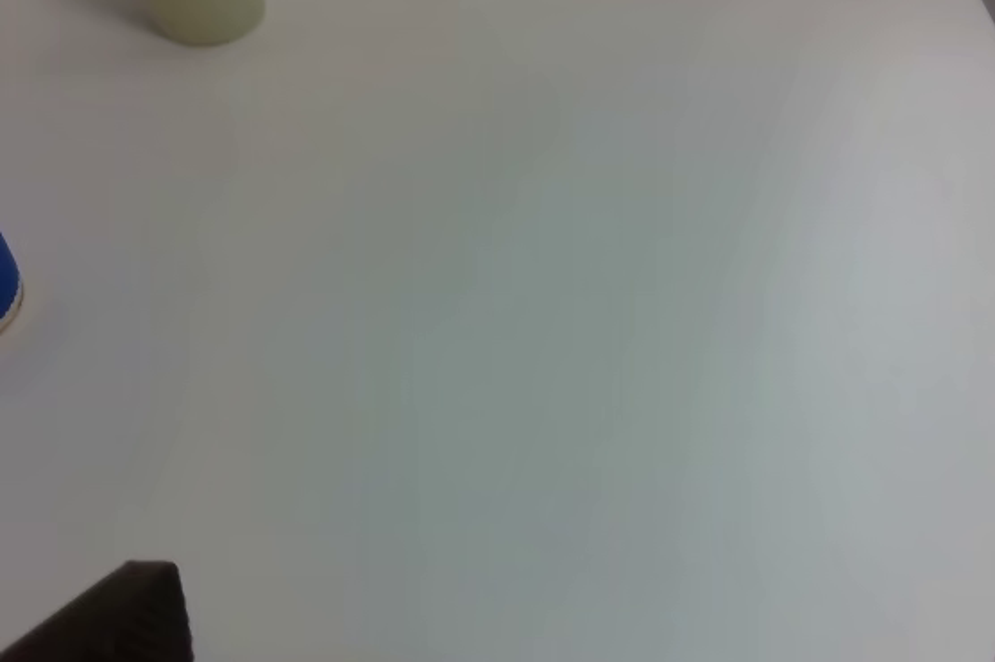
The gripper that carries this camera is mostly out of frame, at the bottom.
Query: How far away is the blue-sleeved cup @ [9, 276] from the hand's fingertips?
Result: about 35.1 centimetres
